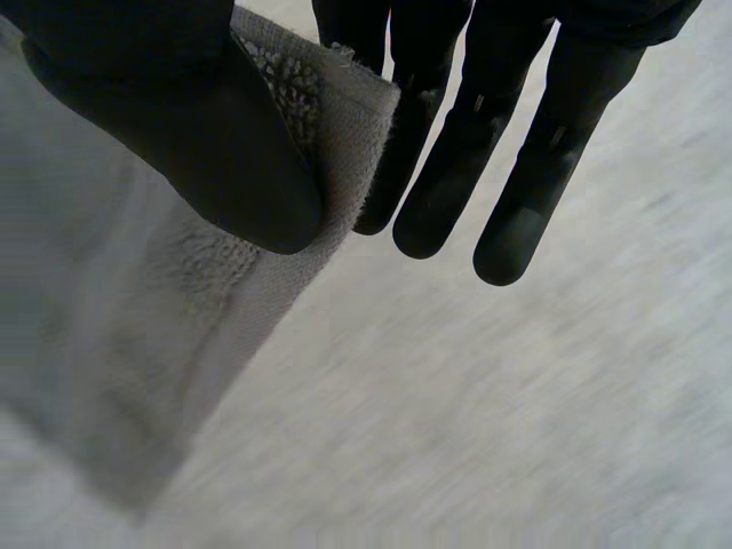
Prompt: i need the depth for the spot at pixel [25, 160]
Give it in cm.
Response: It's roughly 51.4cm from the lens.

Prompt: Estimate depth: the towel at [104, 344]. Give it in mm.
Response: It's 481mm away.

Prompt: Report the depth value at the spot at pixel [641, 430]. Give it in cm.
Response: Somewhere near 53.3cm.

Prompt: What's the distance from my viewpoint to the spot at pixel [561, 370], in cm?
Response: Somewhere near 53.9cm.

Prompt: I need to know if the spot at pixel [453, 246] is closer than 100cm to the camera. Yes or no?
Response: Yes.

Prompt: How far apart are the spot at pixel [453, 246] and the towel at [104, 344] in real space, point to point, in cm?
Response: Roughly 41.2cm.

